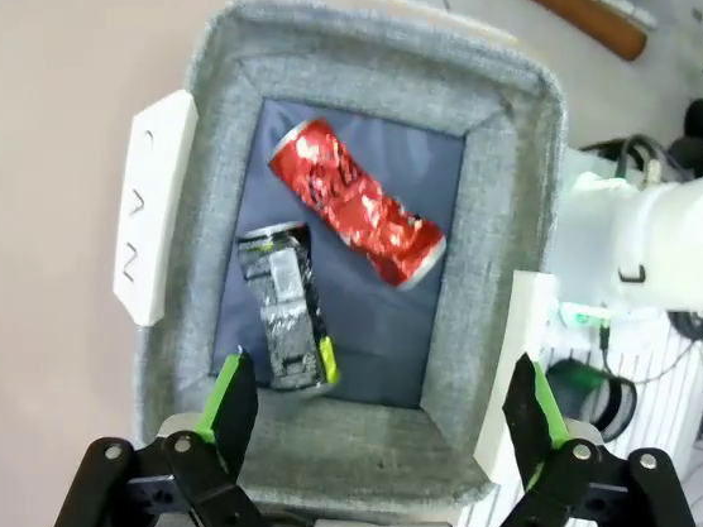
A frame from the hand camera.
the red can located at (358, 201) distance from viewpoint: 29 cm.
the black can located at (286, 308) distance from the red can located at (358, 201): 8 cm.
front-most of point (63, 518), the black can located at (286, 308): Point (63, 518).
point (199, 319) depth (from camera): 31 cm.
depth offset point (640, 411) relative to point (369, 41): 28 cm.
